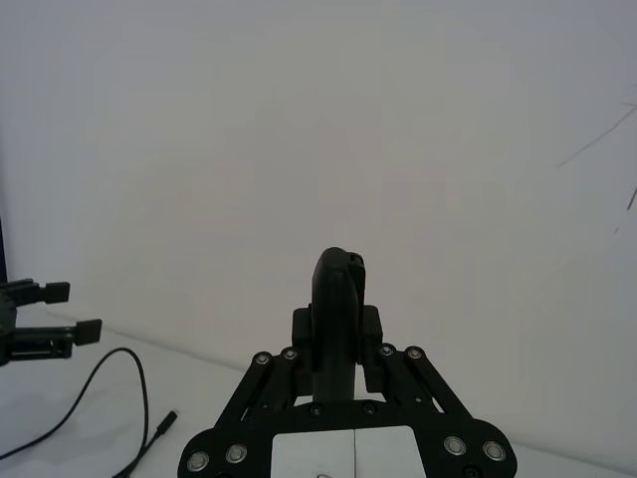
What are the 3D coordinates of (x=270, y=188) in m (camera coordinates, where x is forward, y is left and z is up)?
(0.560, 0.072, 0.072)

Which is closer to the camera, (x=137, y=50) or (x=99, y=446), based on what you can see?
(x=99, y=446)

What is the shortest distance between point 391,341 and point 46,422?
0.47 m

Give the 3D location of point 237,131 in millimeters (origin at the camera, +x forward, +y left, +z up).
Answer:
(552, 117, 151)

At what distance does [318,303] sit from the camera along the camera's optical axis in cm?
15.4

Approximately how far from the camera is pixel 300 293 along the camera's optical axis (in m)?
0.59

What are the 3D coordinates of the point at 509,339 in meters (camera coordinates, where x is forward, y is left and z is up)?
(0.520, -0.252, -0.134)

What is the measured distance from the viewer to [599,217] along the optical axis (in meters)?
0.45

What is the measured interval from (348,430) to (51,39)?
2.438 feet

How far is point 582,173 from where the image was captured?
1.458ft

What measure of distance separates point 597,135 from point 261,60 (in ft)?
1.36

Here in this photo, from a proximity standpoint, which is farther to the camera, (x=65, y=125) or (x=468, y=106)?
(x=65, y=125)

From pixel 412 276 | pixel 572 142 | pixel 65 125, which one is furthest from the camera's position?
pixel 65 125

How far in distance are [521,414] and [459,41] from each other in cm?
49.9

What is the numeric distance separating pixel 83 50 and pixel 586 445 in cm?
92.1

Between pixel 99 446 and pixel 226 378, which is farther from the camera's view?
pixel 226 378

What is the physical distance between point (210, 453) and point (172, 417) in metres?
0.48

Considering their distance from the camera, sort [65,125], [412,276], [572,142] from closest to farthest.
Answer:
1. [572,142]
2. [412,276]
3. [65,125]

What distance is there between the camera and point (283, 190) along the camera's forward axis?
556mm

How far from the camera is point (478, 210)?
19.14 inches

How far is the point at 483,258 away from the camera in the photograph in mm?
500

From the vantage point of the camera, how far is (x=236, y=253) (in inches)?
23.89

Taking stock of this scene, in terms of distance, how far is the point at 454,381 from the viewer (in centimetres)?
56.0
